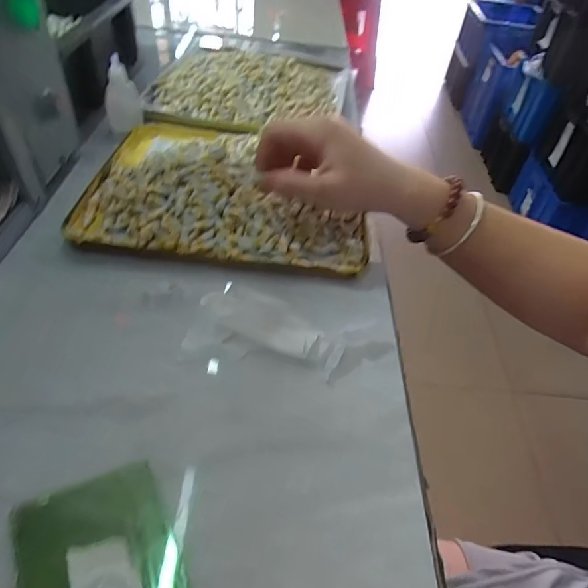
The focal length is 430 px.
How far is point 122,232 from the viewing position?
35.0 centimetres

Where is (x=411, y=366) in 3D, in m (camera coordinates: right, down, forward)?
(0.350, 0.215, 1.276)

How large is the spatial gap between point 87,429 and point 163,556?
8.2 cm

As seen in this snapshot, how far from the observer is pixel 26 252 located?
0.333 m

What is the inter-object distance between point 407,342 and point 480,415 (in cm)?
29.7

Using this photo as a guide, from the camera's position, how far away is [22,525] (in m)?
0.201

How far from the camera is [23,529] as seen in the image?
20.0 cm

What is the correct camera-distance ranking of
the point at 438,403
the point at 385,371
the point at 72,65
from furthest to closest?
1. the point at 438,403
2. the point at 72,65
3. the point at 385,371

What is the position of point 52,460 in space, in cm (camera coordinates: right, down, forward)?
(-12.6, 8.7, 22.3)

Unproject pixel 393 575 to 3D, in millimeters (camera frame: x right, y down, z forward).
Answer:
(47, 133, 202)

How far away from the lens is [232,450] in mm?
234

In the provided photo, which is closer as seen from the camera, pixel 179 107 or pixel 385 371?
pixel 385 371

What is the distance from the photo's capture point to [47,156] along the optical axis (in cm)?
36.7

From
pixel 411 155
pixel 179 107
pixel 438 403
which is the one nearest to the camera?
pixel 179 107

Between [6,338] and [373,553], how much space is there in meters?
0.254

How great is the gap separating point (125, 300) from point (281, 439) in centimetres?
15.2

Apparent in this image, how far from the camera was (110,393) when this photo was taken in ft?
0.838

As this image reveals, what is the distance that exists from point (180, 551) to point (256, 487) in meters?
0.045

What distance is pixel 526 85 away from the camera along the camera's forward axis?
5.567 feet

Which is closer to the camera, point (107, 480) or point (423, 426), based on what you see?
point (107, 480)

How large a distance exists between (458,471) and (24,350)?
1257mm

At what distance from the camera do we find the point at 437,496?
1221 millimetres

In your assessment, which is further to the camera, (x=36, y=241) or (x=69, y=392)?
(x=36, y=241)
